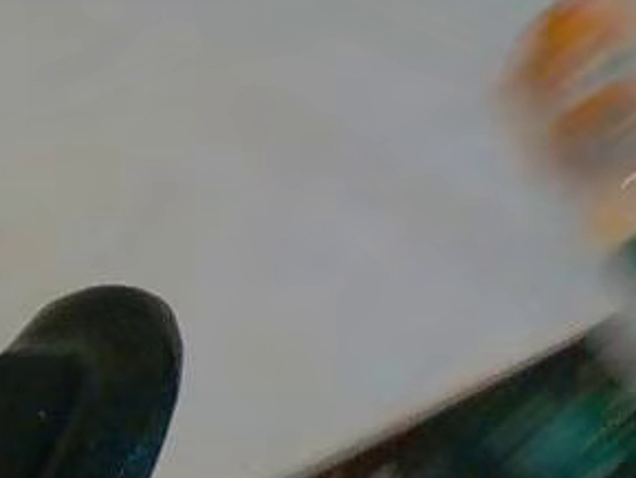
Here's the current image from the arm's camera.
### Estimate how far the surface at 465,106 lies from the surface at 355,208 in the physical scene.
106 mm.

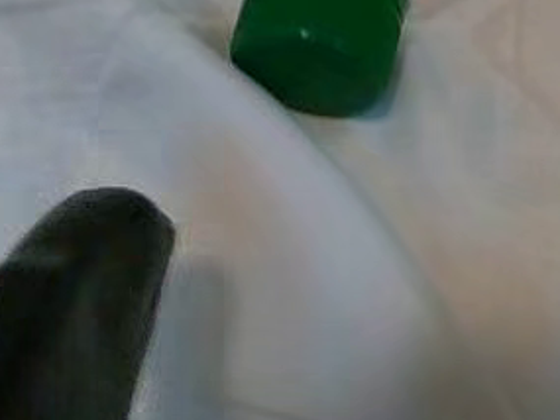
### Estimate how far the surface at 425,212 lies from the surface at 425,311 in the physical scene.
18 mm.

